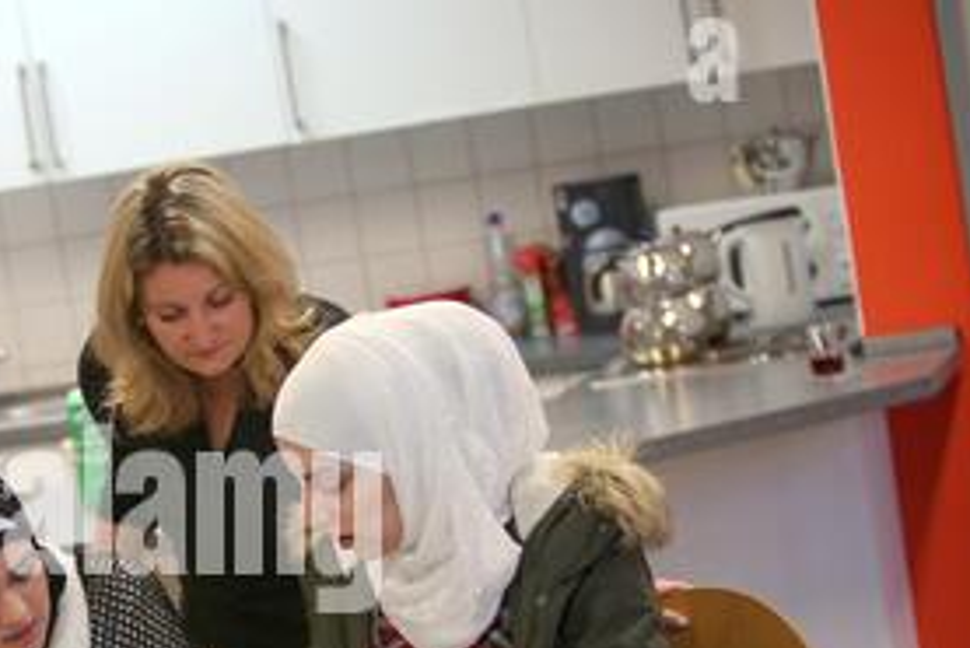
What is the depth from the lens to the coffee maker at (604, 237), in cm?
583.2
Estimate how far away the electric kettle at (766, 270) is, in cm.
517.2
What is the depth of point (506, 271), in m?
5.96
